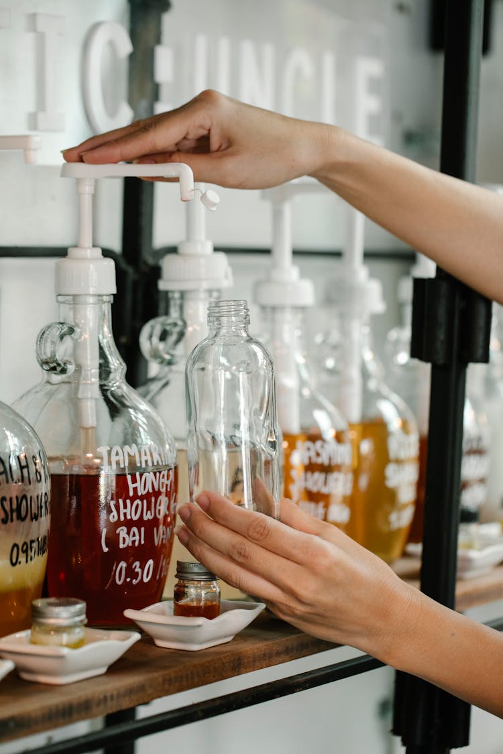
Q1. Which one is physically bigger: the pump nozzle at (x=141, y=173), or the orange liquid bottle at (x=373, y=432)?
A1. orange liquid bottle

Q2. Quick one: depth of the white ceramic dish at (x=194, y=626)? Report lengths in centimetres. Roughly is fine.
A2. 135

Q3. Estimate the actual length of the white ceramic dish at (x=194, y=626). Report lengths in centimetres. Roughly is fine.
A3. 11

